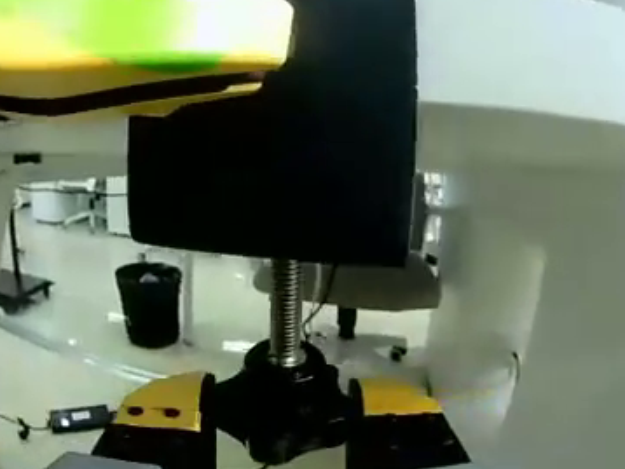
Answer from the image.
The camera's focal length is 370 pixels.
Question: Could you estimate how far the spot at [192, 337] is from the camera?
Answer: I'd say 1.397 m.

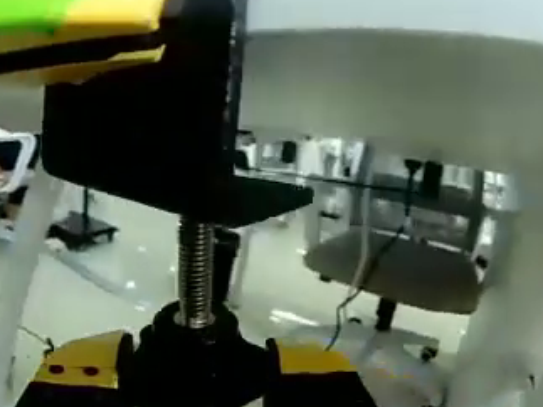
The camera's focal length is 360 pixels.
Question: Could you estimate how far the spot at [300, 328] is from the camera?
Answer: I'd say 1.317 m.

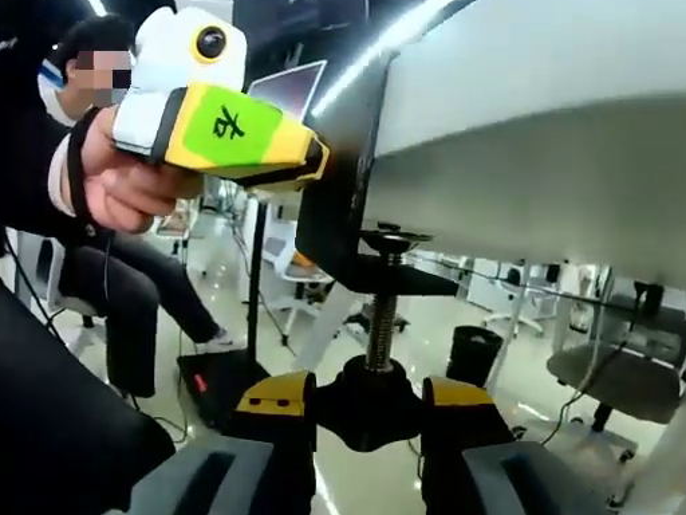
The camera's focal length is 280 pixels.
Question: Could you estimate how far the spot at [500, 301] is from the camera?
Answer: I'd say 2.446 m.

